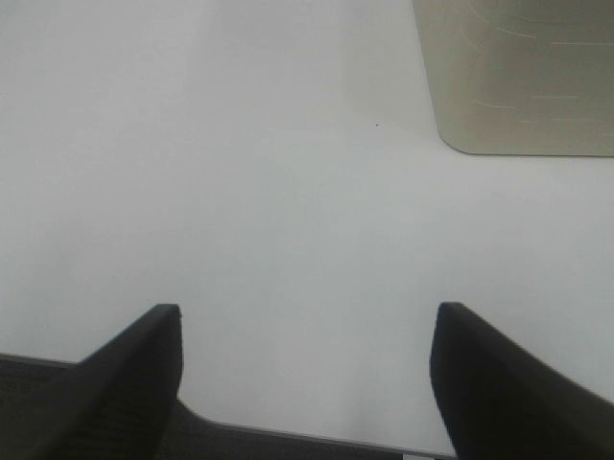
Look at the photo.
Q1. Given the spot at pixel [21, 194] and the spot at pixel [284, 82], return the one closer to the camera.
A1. the spot at pixel [21, 194]

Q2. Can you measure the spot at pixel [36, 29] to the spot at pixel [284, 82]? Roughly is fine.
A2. 0.29 m

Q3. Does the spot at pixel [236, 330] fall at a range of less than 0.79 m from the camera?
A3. yep

